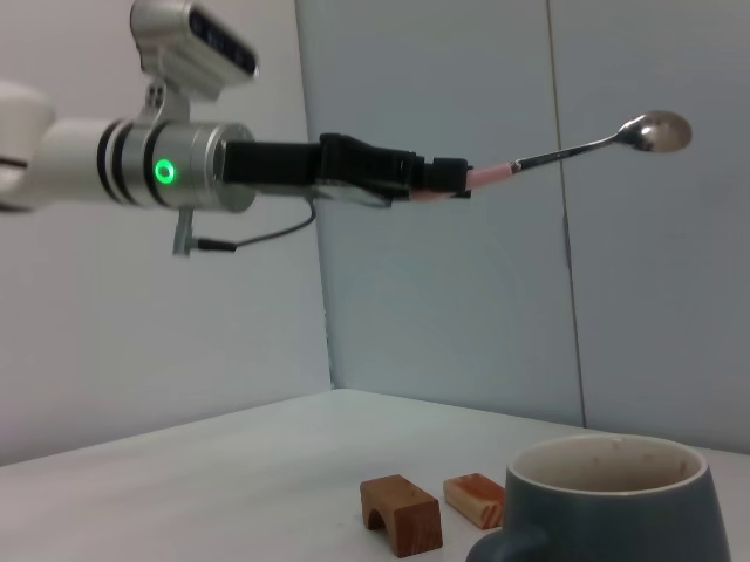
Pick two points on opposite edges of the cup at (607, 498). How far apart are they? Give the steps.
Actual size ≈ 8.0 cm
Endpoints: (506, 498), (716, 498)
Size in pixels = 716 - 506 = 210 px
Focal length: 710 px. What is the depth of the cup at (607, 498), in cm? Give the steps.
Distance = focal length · actual size / size in pixels = 710 · 8.0 / 210 = 27.0 cm
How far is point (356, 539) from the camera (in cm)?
45.6
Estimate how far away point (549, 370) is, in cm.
70.0
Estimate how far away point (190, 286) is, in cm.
85.5
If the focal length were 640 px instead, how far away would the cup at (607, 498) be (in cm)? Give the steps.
Distance = focal length · actual size / size in pixels = 640 · 8.0 / 210 = 24.4 cm
